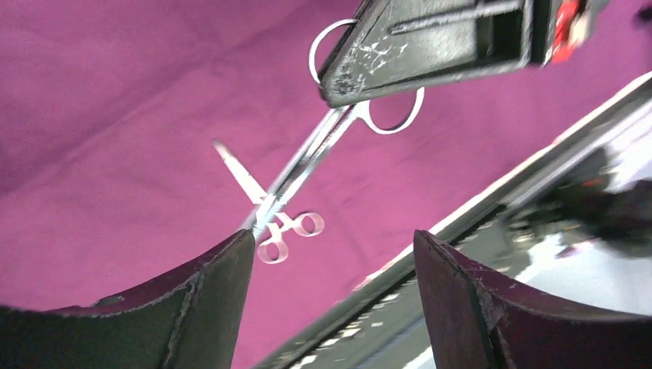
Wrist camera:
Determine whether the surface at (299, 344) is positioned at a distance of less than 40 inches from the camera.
Yep.
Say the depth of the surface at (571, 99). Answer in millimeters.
445
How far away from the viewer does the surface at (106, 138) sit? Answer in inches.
10.8
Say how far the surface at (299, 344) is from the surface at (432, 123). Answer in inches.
12.2
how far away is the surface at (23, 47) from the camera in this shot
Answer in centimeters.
24.1
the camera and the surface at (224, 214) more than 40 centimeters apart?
Nope.
